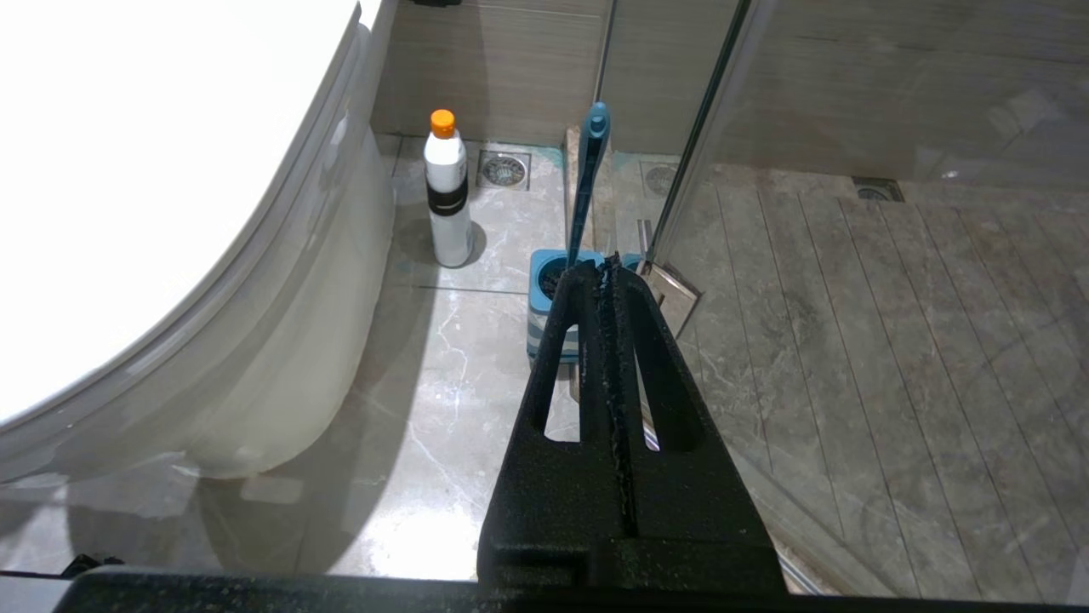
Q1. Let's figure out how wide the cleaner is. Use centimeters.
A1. 5.6

